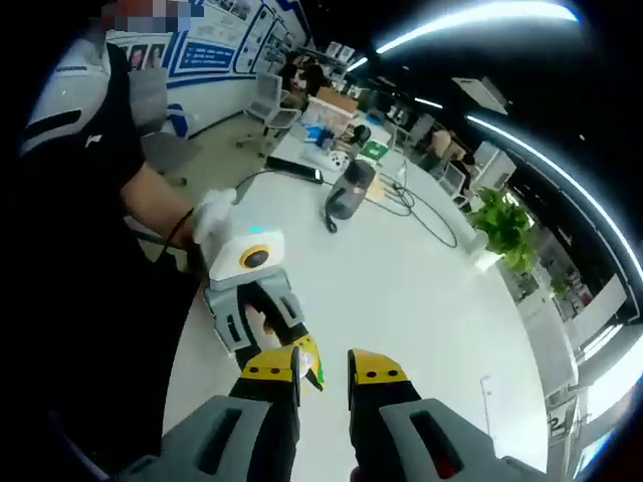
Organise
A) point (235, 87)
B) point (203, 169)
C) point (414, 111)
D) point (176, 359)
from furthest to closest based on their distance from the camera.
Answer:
point (414, 111) > point (235, 87) > point (203, 169) > point (176, 359)

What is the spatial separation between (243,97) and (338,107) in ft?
9.523

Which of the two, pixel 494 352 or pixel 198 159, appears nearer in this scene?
pixel 494 352

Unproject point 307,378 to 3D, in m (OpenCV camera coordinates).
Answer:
(-0.021, 0.119, 0.168)

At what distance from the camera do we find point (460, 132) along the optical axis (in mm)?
3926

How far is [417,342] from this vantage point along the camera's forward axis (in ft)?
1.104

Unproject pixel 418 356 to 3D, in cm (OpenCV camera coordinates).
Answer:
(15.3, 19.0, 31.5)

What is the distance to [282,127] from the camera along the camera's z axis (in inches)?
84.29

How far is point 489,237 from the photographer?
0.632 m

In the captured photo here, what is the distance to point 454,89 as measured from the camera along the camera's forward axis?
3016mm

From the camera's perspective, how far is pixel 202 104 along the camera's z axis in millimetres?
1805

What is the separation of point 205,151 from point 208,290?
2.271 metres

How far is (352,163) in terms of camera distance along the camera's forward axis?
0.422 metres

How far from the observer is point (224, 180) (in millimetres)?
1615

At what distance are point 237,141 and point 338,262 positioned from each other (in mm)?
2558

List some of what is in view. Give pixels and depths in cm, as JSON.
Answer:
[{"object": "green plant", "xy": [502, 226], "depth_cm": 57.3}]

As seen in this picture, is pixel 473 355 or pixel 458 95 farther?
pixel 458 95

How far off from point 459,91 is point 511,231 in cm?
451.4
